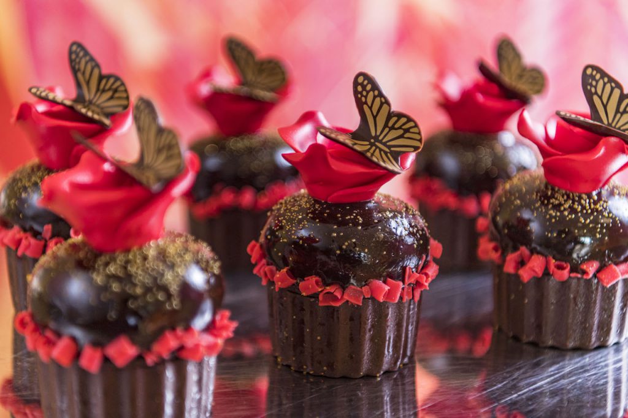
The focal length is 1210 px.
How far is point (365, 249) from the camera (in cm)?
37.1
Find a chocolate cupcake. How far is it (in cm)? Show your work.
Location: (126, 288)
Edges: (124, 417), (138, 100)
Apparent size = √((138 - 124)² + (417 - 100)²) = 317 px
True size ≈ 8.6 cm
Distance = focal length × true size / apparent size = 1210 × 8.6 / 317 = 32.8 cm
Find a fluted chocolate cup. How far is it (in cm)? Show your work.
Location: (341, 335)
Edges: (270, 330), (415, 340)
Apparent size = √((415 - 270)² + (340 - 330)²) = 145 px
True size ≈ 4.6 cm
Distance = focal length × true size / apparent size = 1210 × 4.6 / 145 = 38.4 cm
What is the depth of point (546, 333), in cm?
41.1
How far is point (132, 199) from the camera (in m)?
0.327
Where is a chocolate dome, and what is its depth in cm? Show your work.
Location: (126, 290)
Edges: (30, 296), (222, 283)
Apparent size = √((222 - 30)² + (296 - 283)²) = 192 px
True size ≈ 5.2 cm
Distance = focal length × true size / apparent size = 1210 × 5.2 / 192 = 32.8 cm
